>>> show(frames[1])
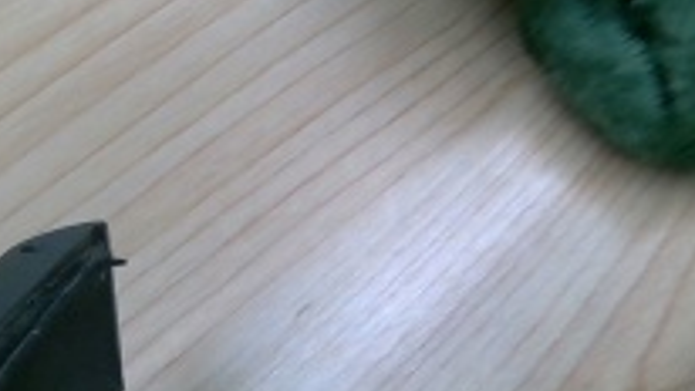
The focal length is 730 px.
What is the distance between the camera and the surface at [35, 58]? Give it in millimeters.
152 mm.
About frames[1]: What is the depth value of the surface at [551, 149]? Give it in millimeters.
140 mm.
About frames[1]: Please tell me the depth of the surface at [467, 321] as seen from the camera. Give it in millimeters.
125 mm.
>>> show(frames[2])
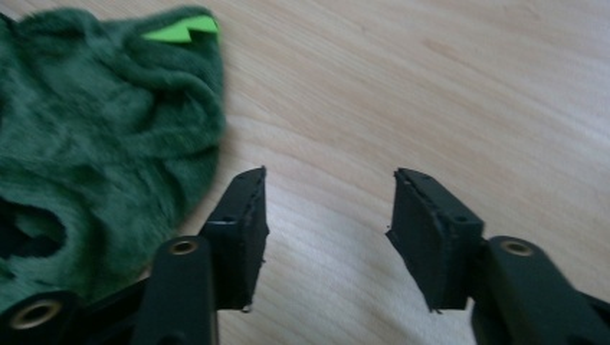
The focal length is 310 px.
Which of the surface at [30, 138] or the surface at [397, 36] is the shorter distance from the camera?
The surface at [30, 138].
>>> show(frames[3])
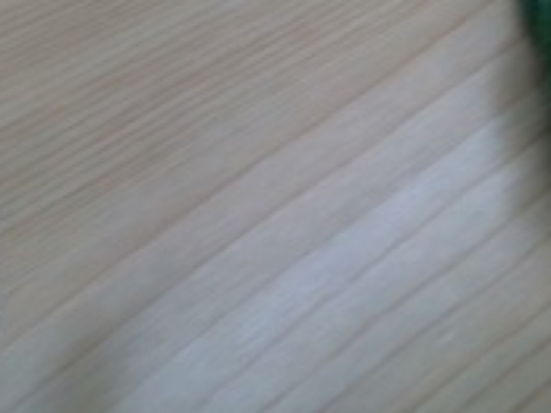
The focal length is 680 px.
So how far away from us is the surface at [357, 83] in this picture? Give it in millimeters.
148 mm.
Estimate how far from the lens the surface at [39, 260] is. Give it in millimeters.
130 mm.
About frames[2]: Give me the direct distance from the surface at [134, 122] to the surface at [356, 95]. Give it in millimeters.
111 mm.
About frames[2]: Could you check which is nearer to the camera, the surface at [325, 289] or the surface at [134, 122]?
The surface at [325, 289].
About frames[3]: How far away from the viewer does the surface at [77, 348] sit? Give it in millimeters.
124 mm.
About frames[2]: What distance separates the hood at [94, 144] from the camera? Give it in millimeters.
138 mm.
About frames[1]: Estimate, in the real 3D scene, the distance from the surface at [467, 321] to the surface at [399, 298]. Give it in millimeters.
12 mm.
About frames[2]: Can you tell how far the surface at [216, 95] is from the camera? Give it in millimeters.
156 mm.
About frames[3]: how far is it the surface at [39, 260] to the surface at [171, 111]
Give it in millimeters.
41 mm.
